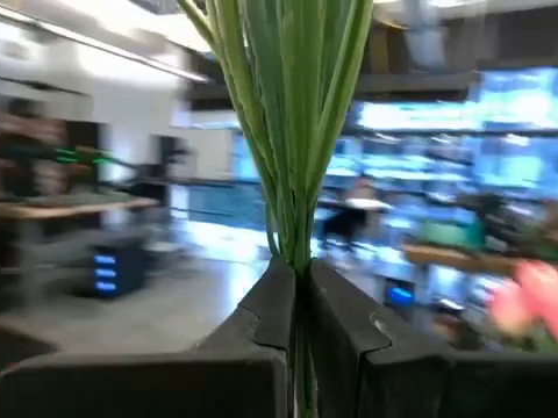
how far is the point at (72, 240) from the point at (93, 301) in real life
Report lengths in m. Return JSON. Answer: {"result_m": 0.551}
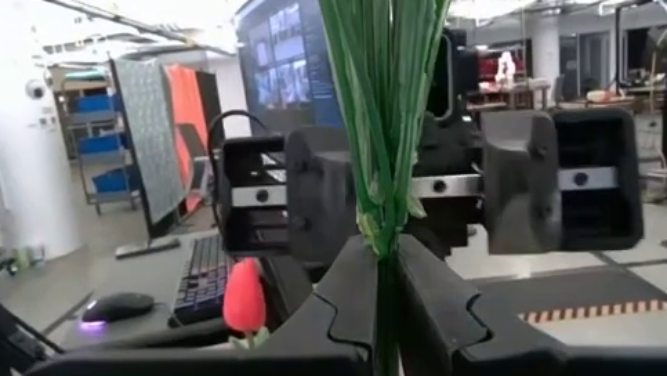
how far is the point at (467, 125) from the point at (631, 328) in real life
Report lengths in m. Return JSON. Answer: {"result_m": 2.440}
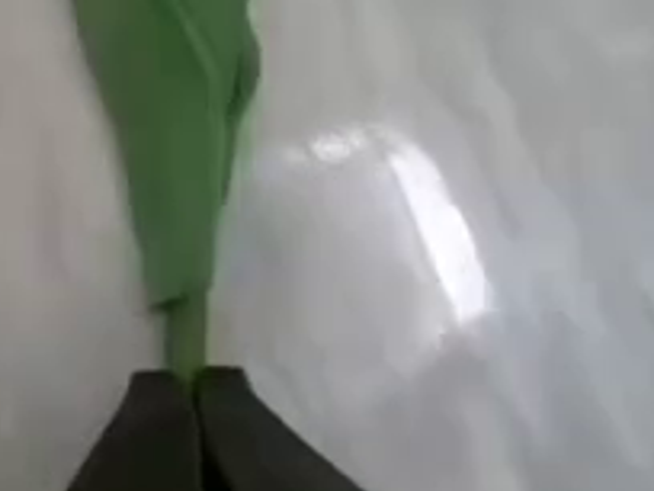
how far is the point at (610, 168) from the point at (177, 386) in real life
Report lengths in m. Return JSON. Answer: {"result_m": 0.052}
